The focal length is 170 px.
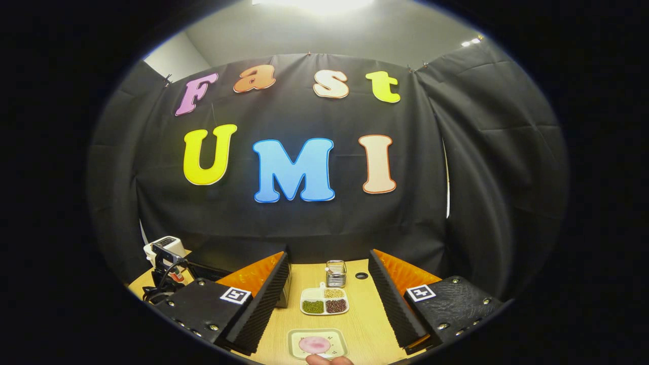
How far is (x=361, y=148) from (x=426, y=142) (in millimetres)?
347

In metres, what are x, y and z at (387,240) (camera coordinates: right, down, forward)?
(0.295, 0.291, 0.692)

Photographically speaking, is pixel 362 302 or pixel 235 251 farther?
pixel 235 251

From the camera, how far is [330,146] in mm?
643

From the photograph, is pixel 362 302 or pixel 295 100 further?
pixel 295 100

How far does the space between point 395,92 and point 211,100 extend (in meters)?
0.97

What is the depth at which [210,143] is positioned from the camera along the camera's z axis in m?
0.58

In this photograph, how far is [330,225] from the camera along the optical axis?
65.9 centimetres

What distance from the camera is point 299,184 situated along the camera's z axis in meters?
0.64

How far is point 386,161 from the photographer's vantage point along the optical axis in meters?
0.67

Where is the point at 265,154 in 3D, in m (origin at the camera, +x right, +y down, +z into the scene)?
(-0.241, -0.144, 0.613)

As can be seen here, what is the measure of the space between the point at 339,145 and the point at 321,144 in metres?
0.08

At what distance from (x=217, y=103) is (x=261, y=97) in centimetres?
24.5

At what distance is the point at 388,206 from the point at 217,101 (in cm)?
101.6

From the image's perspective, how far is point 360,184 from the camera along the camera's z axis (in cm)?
66.4

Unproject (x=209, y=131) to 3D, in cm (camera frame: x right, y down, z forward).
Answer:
(-54.1, -28.9, 57.2)

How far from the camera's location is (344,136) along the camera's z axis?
64.8cm

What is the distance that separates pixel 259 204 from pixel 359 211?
41.8 centimetres

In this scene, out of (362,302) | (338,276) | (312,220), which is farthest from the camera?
(312,220)

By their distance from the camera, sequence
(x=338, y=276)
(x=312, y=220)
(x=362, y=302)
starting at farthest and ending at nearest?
(x=312, y=220) > (x=338, y=276) > (x=362, y=302)

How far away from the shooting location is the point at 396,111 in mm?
671

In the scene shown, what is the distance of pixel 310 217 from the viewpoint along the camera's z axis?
2.123ft
